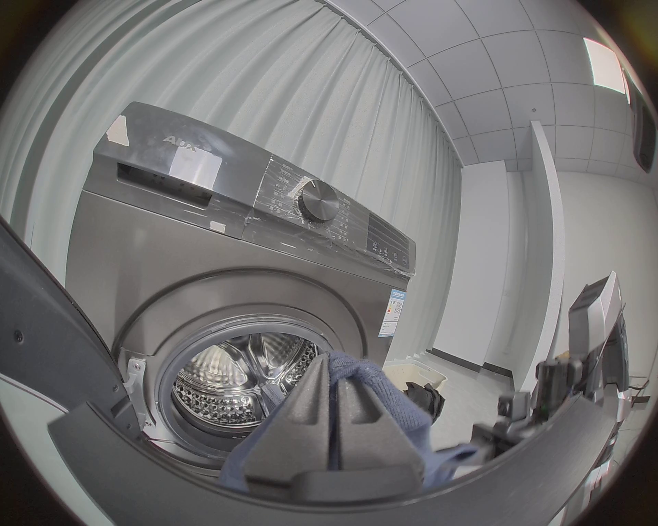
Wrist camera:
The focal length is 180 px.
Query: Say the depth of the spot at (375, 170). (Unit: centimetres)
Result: Estimated at 111.0 cm.
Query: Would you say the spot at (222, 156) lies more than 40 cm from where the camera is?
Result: Nope
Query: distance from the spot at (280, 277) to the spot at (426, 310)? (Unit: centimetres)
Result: I'd say 200.0 cm.
